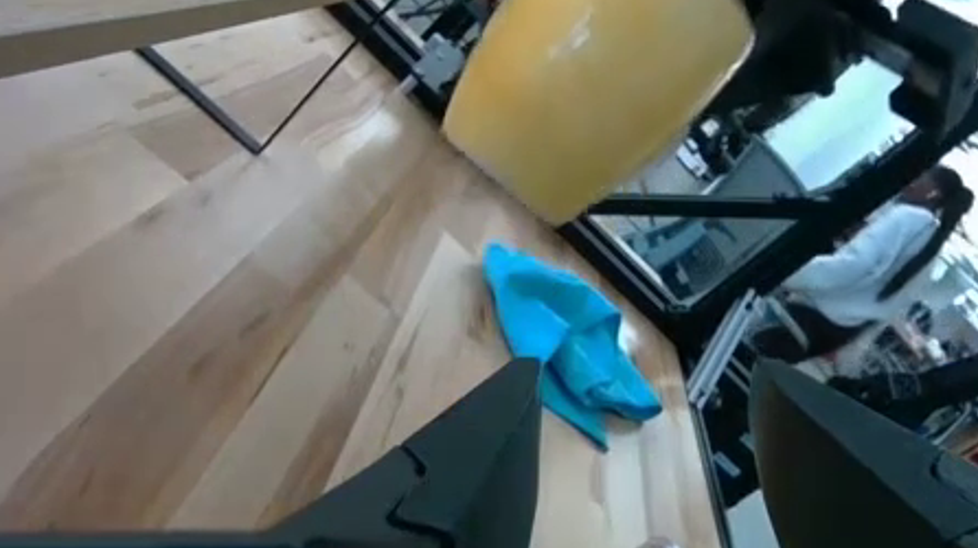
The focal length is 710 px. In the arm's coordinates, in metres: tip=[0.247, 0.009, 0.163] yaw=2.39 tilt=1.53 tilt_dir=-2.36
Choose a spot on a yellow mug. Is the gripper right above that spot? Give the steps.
Yellow mug: at (615, 47)
Spot straight below the gripper: below the image
Gap right in the image: about -0.029 m
Gap up in the image: about 0.154 m
Image right, in the arm's axes = (cos(yaw), sin(yaw)) = (cos(2.39), sin(2.39)) = (-0.731, 0.683)
Image up, in the arm's axes = (-sin(yaw), cos(yaw)) = (-0.683, -0.731)
Move = gap right * image right + gap up * image up = -0.029 * (-0.731, 0.683) + 0.154 * (-0.683, -0.731) = (-0.084, -0.132) m
New position = tip + move = (0.247, 0.009) + (-0.084, -0.132) = (0.163, -0.123) m
Length of the move = sqrt((-0.084)^2 + (-0.132)^2) = 0.156 m
Lined up (within 0.02 m)? 0.156 >= 0.02, so no
